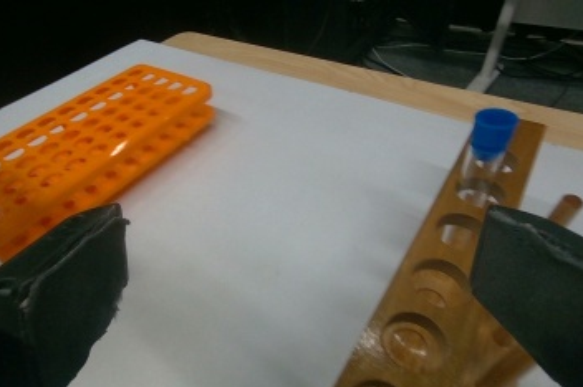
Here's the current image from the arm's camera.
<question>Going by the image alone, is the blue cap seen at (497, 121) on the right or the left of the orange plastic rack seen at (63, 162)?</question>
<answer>right</answer>
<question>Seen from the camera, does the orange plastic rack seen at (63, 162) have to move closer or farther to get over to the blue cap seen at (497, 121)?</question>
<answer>closer</answer>
